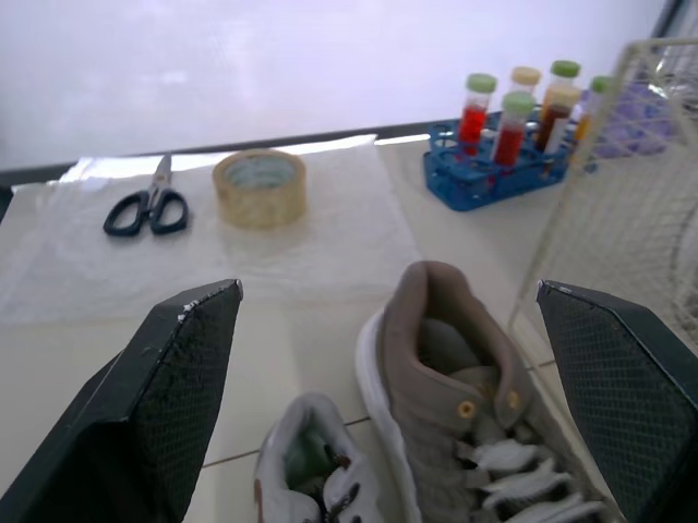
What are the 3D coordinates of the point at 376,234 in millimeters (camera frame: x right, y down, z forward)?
(27, -28, 447)

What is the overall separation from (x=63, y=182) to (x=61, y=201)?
0.168 ft

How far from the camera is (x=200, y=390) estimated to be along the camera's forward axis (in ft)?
0.25

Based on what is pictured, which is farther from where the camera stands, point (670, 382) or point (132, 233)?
point (132, 233)

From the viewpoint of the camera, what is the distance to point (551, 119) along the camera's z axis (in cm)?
47.4

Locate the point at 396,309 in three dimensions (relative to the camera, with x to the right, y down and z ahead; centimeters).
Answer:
(2.6, 2.8, 24.9)

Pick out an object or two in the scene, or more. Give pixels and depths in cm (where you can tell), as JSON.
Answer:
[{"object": "white shoe", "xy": [312, 469], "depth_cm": 22.1}, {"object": "table", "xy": [316, 327]}, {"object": "grey shoe", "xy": [458, 414], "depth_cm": 21.6}]

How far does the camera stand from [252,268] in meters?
0.40

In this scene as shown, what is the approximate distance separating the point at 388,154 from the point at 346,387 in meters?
0.36

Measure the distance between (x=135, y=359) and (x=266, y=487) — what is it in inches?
6.87

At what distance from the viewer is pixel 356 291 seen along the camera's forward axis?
38.4cm

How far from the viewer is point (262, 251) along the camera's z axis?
16.59 inches

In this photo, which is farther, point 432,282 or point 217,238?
point 217,238

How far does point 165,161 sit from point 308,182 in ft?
0.61

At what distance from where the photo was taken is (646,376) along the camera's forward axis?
65 millimetres

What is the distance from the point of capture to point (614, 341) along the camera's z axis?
73 mm

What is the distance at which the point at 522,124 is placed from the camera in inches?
17.75

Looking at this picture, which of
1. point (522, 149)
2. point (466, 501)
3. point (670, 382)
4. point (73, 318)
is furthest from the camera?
point (522, 149)
